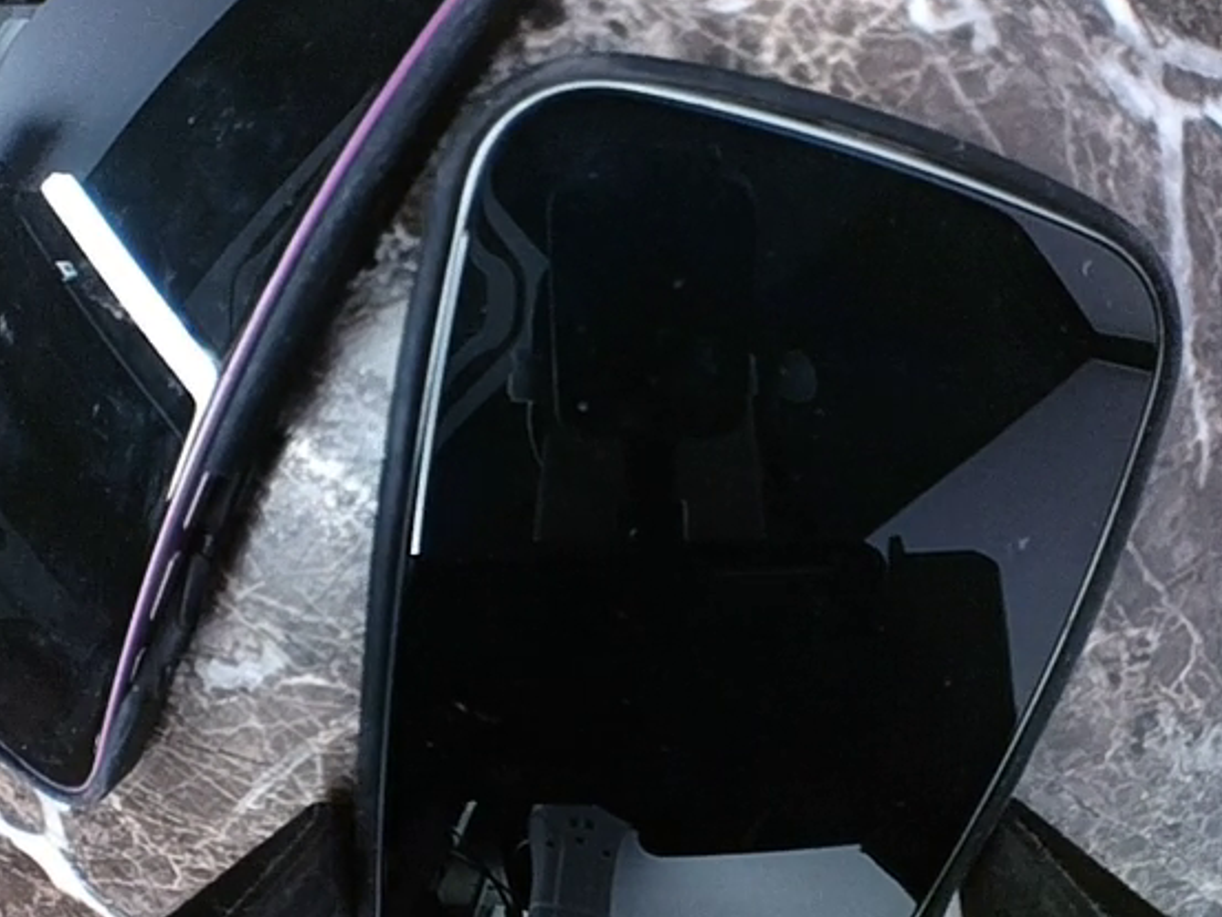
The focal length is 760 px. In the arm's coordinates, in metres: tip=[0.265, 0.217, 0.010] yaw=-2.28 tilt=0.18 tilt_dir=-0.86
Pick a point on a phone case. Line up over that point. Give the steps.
Phone case: at (805, 107)
Going straight down, the gripper lands at: (662, 852)
Gap right in the picture ≈ 0.014 m
Gap up in the picture ≈ 0.091 m
Picture right, in the arm's axes = (cos(yaw), sin(yaw)) = (cos(-2.28), sin(-2.28)) = (-0.651, -0.759)
Picture up, in the arm's axes = (-sin(yaw), cos(yaw)) = (0.759, -0.651)
Move = gap right × picture right + gap up × picture up = 0.014 × (-0.651, -0.759) + 0.091 × (0.759, -0.651) = (0.060, -0.070) m
Goal = tip + move = (0.265, 0.217) + (0.060, -0.070) = (0.325, 0.147) m
Length of the move = √(0.060² + (-0.070)²) = 0.092 m
Lined up before moving (within 0.02 m)? 0.092 ≥ 0.02, so no
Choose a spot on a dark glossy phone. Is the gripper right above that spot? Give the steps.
Dark glossy phone: at (785, 387)
Going straight down, the gripper lands at: (662, 852)
Gap right in the picture ≈ 0.012 m
Gap up in the picture ≈ 0.063 m
Picture right, in the arm's axes = (cos(yaw), sin(yaw)) = (cos(-2.28), sin(-2.28)) = (-0.651, -0.759)
Picture up, in the arm's axes = (-sin(yaw), cos(yaw)) = (0.759, -0.651)
Move = gap right × picture right + gap up × picture up = 0.012 × (-0.651, -0.759) + 0.063 × (0.759, -0.651) = (0.040, -0.050) m
Goal = tip + move = (0.265, 0.217) + (0.040, -0.050) = (0.305, 0.167) m
Length of the move = √(0.040² + (-0.050)²) = 0.064 m
Lined up (within 0.02 m)? 0.064 ≥ 0.02, so no
